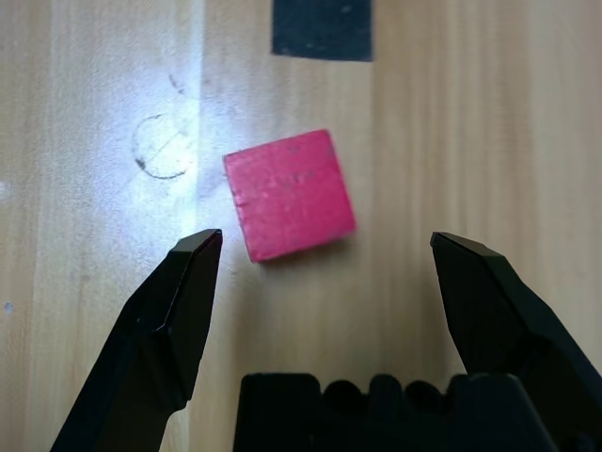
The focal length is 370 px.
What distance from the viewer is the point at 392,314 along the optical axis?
0.562 feet

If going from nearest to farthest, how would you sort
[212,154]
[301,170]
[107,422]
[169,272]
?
[107,422]
[169,272]
[301,170]
[212,154]

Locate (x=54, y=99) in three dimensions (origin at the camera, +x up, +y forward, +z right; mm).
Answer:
(59, 169, -112)

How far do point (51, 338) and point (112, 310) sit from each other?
0.028 metres

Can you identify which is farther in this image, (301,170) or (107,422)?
(301,170)

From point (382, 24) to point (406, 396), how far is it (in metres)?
0.180

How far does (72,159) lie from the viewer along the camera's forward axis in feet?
0.550

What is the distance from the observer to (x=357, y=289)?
171 mm

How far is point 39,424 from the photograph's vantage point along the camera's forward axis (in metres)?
0.156

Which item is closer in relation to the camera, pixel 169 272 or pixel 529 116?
pixel 169 272

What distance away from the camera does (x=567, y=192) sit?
0.182 meters

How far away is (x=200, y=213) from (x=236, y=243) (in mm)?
21

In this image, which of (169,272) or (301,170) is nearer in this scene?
(169,272)

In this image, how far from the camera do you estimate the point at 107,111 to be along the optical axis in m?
0.171

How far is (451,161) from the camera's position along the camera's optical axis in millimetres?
180

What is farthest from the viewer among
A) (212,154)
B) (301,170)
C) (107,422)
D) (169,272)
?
(212,154)

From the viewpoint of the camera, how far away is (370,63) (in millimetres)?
182

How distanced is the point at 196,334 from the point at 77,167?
0.374ft

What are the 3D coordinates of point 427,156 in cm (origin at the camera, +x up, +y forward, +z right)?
(3.4, 18.0, 6.4)

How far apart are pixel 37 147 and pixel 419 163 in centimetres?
17.8

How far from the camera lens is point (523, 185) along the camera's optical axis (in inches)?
7.13

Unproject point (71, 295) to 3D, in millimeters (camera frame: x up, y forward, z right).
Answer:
(-30, 162, -99)

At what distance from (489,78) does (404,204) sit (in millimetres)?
79
